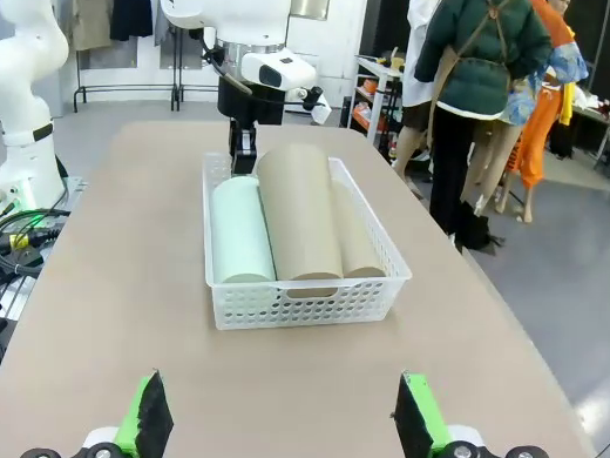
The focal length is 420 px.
Question: I'd like to know the distance between point (115, 72) and point (387, 335). Measure in cm. A rough figure will do.
Answer: 399 cm.

Question: How far back from the lens is point (219, 217)? Measure in cm. A rough figure will do.
Answer: 48 cm.

Question: Compared to point (326, 195), how much farther from the lens is point (591, 22)? Measure in cm. A rough figure will do.
Answer: 340 cm.

Question: Looking at this photo, what's the depth of point (387, 335)? Measure in cm. A rough figure will do.
Answer: 46 cm.

